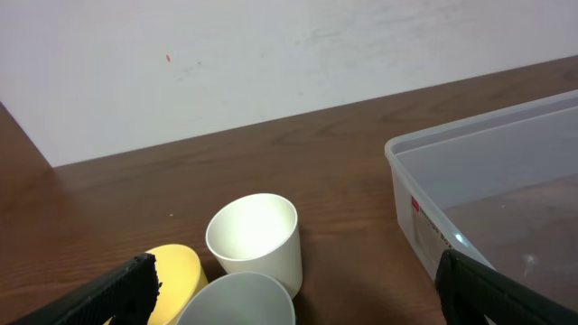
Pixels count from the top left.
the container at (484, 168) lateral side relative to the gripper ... right
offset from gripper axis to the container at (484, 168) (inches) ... 8.1 right, 2.7 down
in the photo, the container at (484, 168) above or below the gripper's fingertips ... above
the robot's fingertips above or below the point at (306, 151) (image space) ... below
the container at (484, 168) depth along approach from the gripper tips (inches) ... 8.1
